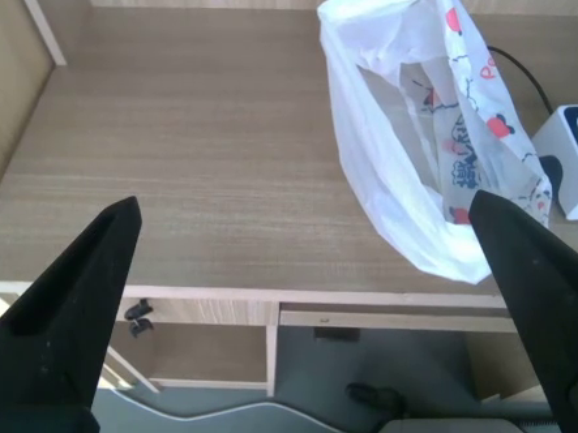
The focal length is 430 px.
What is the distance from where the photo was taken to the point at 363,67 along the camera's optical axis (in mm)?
572

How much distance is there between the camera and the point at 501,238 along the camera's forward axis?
11.8 centimetres

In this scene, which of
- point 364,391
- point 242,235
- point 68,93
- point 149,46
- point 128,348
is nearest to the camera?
point 242,235

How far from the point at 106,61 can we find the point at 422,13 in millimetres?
407

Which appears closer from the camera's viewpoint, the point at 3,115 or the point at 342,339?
the point at 3,115

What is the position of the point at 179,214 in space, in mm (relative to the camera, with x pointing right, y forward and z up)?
(-114, 444, 2)

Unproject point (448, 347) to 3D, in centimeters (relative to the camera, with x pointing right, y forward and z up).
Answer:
(39.3, 109.0, -32.6)

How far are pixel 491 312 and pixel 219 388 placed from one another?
27.63 inches

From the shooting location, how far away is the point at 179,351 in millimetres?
936

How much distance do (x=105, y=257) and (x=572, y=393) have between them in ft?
0.353

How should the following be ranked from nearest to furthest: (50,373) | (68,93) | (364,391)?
1. (50,373)
2. (68,93)
3. (364,391)

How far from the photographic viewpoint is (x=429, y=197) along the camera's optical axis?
1.176 feet

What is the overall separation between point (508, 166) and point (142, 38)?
1.650 feet

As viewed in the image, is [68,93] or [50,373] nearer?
[50,373]

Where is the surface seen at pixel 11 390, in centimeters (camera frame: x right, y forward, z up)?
(-4.7, 6.9, -2.9)

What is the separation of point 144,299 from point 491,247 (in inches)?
15.10

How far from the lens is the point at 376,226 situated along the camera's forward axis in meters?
0.405

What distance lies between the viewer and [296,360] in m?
1.044

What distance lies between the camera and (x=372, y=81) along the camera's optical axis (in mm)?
570

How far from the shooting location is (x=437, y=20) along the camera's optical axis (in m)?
0.495

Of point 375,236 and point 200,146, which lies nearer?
point 375,236

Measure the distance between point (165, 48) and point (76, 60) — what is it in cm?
12.1

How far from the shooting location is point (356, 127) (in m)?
0.415
